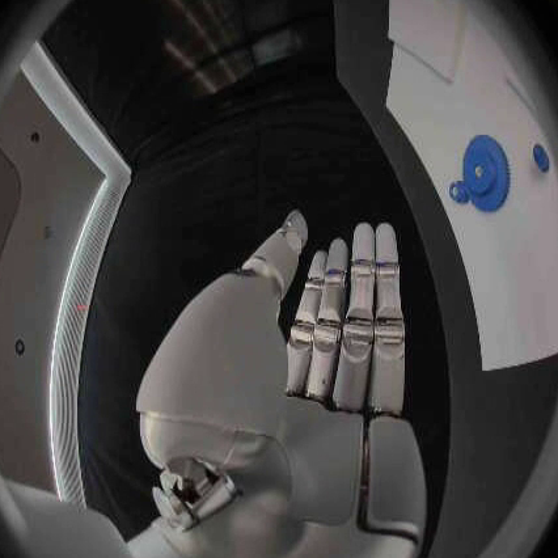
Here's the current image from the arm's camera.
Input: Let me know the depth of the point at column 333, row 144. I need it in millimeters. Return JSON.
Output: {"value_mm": 726}
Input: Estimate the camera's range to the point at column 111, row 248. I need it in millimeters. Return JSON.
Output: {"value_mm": 949}
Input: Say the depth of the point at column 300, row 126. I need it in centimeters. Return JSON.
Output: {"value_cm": 80.6}
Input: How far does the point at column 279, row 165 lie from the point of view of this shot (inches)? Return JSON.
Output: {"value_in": 29.7}
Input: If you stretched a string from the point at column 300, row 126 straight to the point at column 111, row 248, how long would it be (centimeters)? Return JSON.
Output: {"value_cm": 142.1}
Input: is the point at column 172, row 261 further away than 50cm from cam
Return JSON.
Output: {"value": true}
